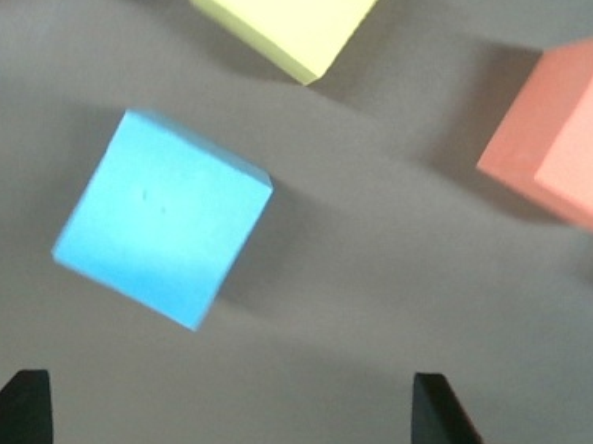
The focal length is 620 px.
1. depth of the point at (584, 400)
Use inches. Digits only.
12.3
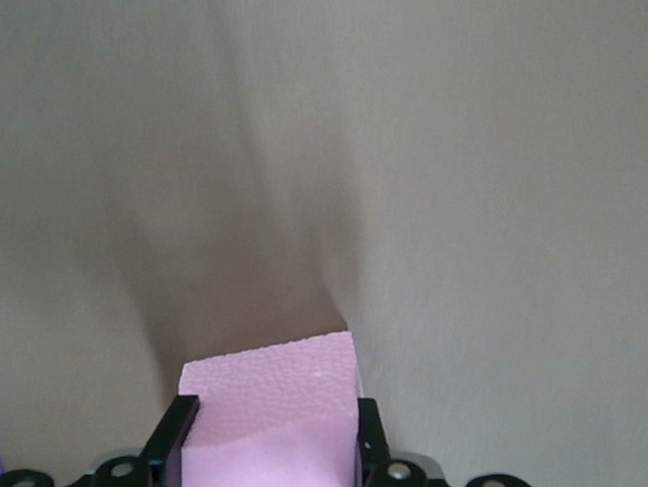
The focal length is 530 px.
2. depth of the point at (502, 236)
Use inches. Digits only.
7.5
